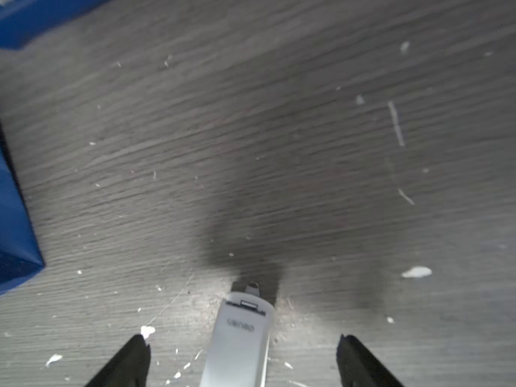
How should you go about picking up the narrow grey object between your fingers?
Close your fingers gently on its two long sides and lift it straight up.
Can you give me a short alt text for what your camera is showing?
A view of a scuffed wood-grain surface with a slim item near the gripper and something blue at the left edge.
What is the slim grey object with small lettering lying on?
A dark, scratched wood-grain surface
